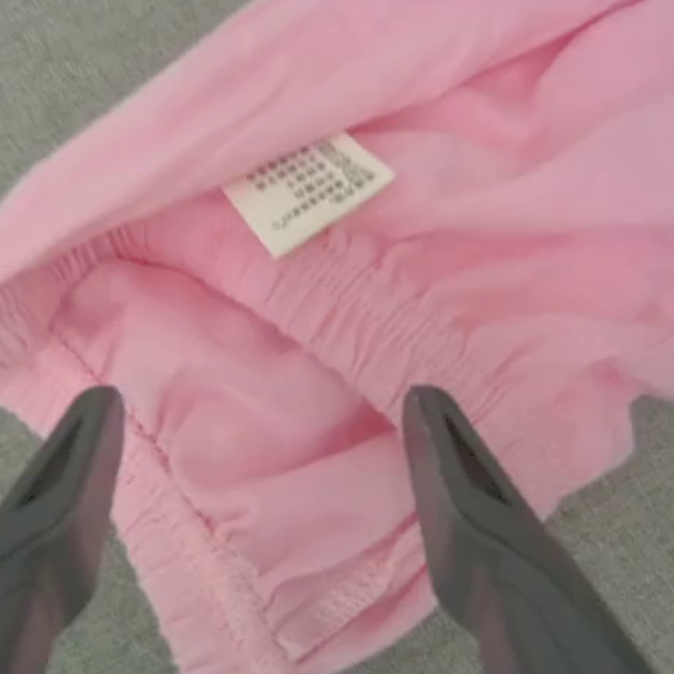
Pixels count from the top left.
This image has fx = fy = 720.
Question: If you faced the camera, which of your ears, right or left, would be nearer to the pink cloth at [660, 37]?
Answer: left

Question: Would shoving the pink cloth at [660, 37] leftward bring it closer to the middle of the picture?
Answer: yes

